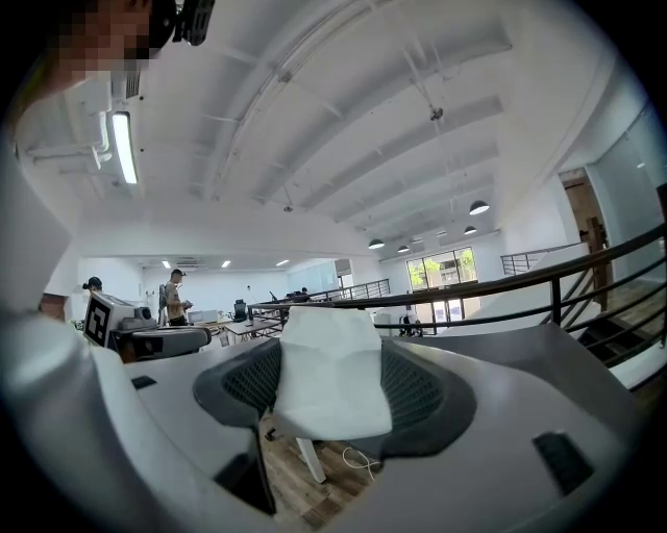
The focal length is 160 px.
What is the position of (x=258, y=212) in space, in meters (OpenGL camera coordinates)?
(-2.128, 1.494, -4.127)

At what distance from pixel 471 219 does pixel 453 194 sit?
2409mm

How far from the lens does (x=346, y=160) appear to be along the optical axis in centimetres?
333.2

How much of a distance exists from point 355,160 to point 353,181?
596 millimetres

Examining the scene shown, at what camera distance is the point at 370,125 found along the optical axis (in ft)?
7.788

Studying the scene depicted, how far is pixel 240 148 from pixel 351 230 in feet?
16.948

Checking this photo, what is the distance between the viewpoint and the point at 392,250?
24.367ft

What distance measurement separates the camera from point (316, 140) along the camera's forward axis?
8.218 feet

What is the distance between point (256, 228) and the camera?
4068 mm

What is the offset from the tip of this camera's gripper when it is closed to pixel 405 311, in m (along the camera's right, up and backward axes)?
(4.087, -2.585, -8.223)

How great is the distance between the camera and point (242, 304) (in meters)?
5.746

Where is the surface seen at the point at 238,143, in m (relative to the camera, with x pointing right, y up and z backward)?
(-1.610, 2.061, -2.023)

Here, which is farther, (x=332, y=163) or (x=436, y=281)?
(x=436, y=281)

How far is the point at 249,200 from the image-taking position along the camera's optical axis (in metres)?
3.934

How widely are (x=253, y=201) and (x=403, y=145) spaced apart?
4084 mm

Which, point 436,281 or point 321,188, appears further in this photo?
point 436,281

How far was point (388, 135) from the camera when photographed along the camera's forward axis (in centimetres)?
264.6

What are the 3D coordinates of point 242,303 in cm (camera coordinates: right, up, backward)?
(-369.0, -153.8, -576.8)

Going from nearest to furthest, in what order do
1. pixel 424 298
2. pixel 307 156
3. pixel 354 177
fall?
pixel 424 298
pixel 307 156
pixel 354 177

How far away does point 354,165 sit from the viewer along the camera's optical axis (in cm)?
351.5

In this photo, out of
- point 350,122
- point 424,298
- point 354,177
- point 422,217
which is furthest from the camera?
point 422,217

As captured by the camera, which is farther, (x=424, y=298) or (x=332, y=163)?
(x=332, y=163)

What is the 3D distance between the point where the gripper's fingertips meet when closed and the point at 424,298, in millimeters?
1137

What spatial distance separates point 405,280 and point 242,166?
291.41 inches

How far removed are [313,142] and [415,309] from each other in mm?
8992

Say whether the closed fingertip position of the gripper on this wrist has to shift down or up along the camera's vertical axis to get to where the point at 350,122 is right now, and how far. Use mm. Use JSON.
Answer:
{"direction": "up", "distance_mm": 2384}

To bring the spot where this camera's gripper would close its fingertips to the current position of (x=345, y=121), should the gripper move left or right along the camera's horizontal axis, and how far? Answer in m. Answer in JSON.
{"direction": "right", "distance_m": 0.197}
